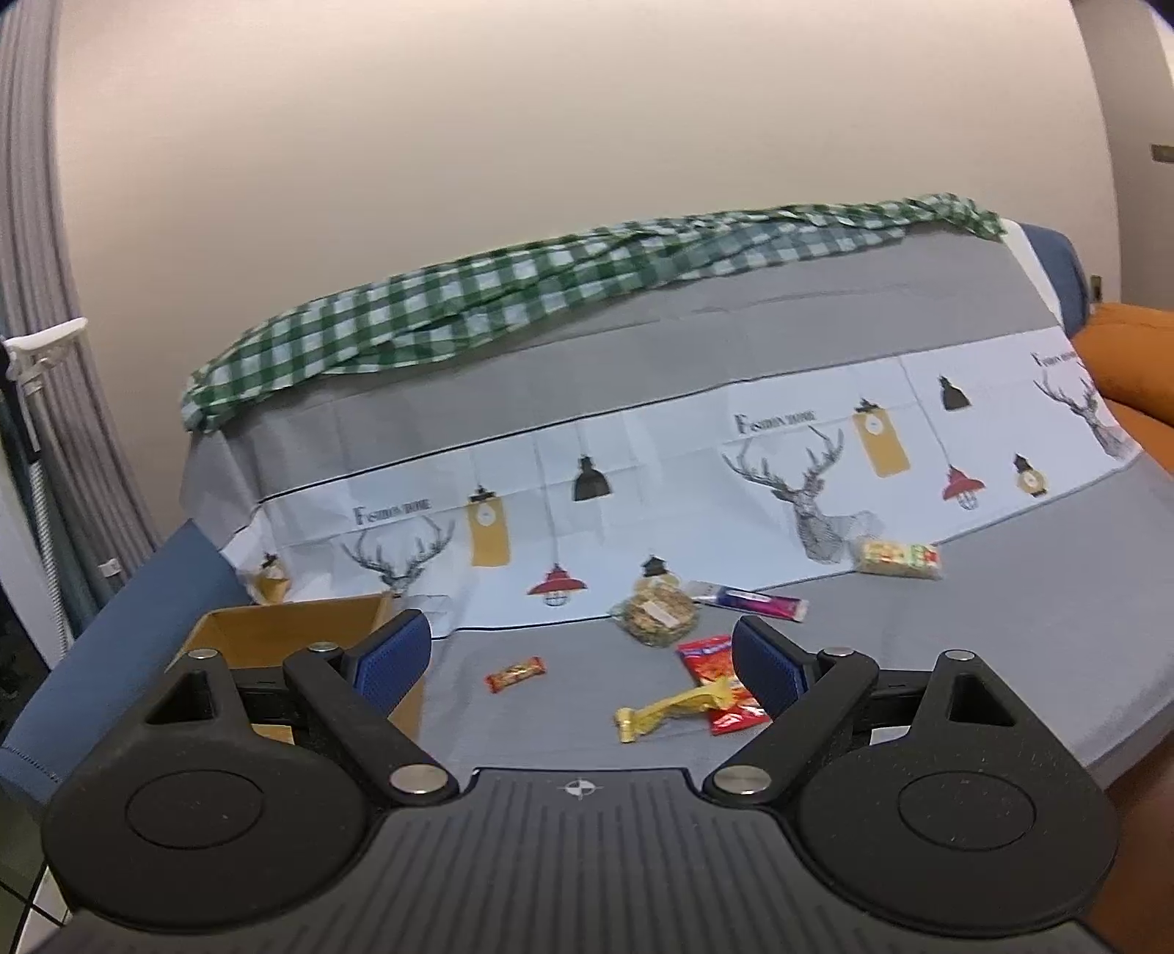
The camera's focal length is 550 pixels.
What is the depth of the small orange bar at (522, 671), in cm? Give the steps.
True size ≈ 7.1 cm
Edge pixels: (487, 686), (544, 662)
Size in the image = √((544 − 487)² + (686 − 662)²) = 62 px
Depth = focal length × true size ÷ size in the image = 550 × 7.1 ÷ 62 = 63.0 cm
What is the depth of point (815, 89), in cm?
77.1
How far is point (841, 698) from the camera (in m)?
0.075
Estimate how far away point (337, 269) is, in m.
0.872
